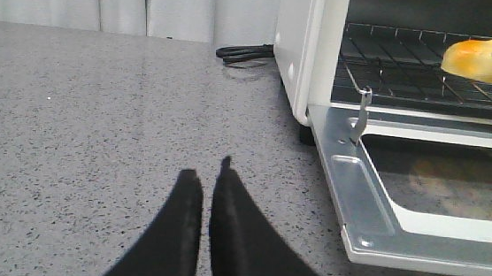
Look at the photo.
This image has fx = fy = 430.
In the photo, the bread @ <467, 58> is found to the right of the gripper.
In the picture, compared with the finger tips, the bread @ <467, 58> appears higher.
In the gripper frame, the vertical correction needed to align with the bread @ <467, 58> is 0.028 m down.
